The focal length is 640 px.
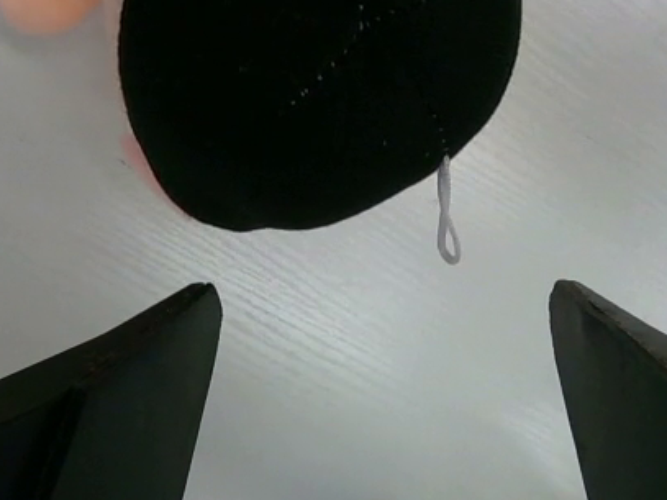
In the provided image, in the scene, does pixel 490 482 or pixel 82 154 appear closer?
pixel 82 154

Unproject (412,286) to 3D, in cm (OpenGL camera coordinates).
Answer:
(3.3, -1.5, -26.4)

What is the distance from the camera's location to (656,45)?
0.772 feet

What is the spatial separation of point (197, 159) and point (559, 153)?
15.3 cm

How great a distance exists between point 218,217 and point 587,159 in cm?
15.5

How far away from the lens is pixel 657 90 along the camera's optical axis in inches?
9.52

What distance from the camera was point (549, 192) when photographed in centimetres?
25.4

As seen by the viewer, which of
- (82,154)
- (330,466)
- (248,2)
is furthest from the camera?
(330,466)

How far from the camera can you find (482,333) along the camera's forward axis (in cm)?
27.5

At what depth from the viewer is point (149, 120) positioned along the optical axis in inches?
6.36

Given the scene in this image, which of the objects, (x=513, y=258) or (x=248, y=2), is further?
(x=513, y=258)

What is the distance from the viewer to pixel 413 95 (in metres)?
0.15

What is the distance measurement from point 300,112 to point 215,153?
0.03 meters

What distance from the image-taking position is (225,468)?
11.36 inches

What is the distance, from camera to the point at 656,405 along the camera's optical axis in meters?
0.09

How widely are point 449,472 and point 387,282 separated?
10.3 cm

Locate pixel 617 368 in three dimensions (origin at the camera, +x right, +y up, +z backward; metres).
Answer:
(0.047, -0.020, -0.104)

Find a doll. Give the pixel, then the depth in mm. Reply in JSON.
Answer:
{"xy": [322, 20], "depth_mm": 141}
